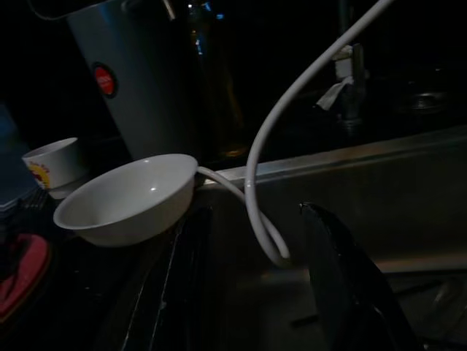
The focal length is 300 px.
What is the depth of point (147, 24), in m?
0.372
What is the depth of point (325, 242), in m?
0.084
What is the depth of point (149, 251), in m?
0.316
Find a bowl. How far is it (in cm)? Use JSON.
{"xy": [128, 197], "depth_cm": 37.9}
